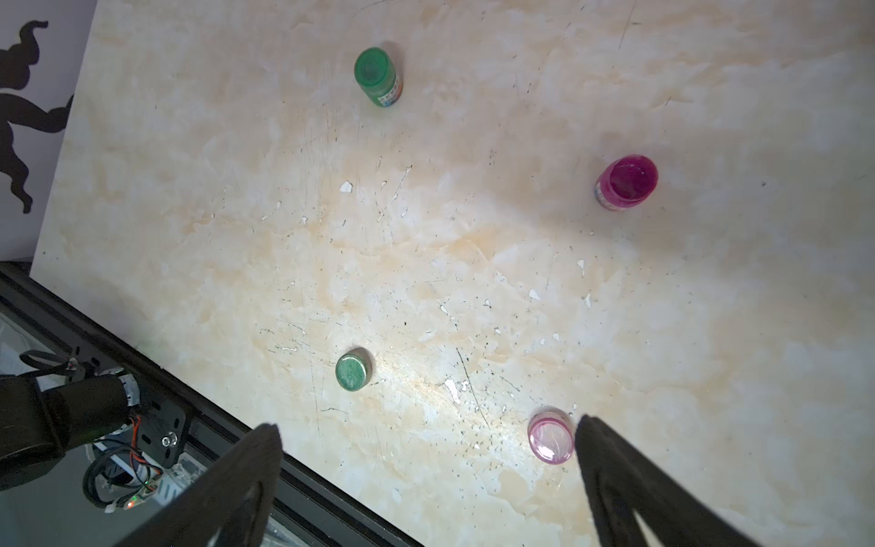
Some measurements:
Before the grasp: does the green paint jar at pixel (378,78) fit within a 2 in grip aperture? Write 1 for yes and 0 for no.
1

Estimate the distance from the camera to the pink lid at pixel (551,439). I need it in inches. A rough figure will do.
10 in.

